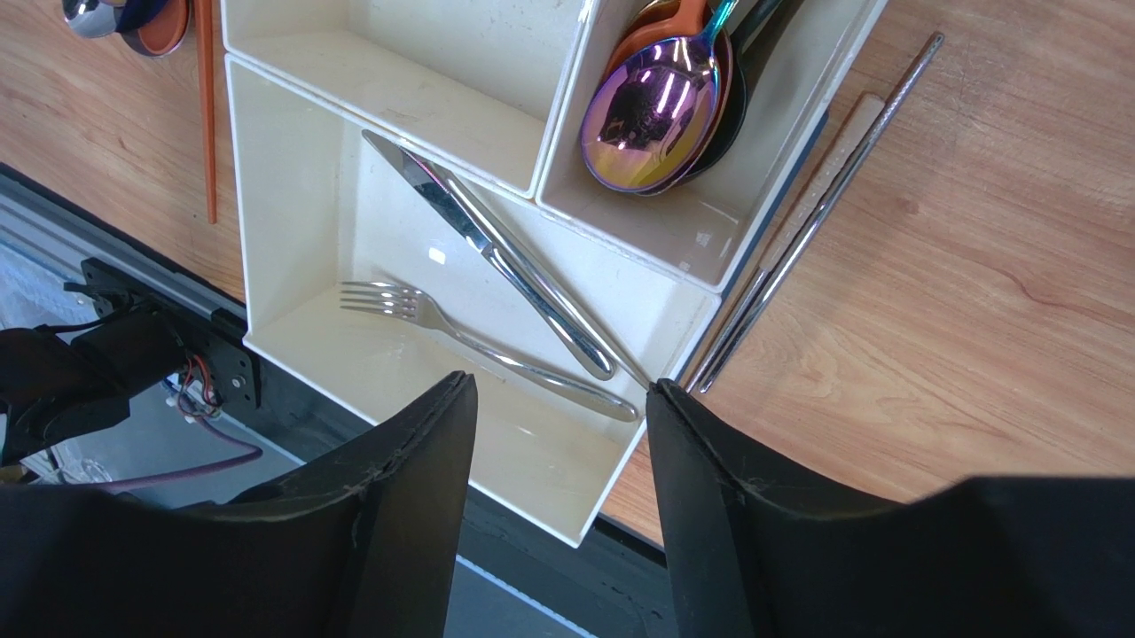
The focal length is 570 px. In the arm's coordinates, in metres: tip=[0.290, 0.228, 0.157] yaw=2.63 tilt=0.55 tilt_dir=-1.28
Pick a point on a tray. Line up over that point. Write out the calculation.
Tray: pixel (320, 199)
Spot straight below the gripper: (686, 215)
Gap right in the picture ≈ -0.205 m
Gap up in the picture ≈ -0.011 m, ignoring height (the point only appears above the landing spot because of the viewpoint)
Picture right, in the arm's axes = (cos(yaw), sin(yaw)) = (cos(2.63), sin(2.63)) = (-0.872, 0.490)
Picture up, in the arm's axes = (-sin(yaw), cos(yaw)) = (-0.490, -0.872)
Move = gap right * picture right + gap up * picture up = -0.205 * (-0.872, 0.490) + (-0.011) * (-0.490, -0.872) = (0.184, -0.091) m
Target = tip + move = (0.290, 0.228) + (0.184, -0.091) = (0.474, 0.137) m
Distance to move = sqrt(0.184^2 + (-0.091)^2) = 0.205 m
Lined up before the move (within 0.02 m)? 0.205 >= 0.02, so no
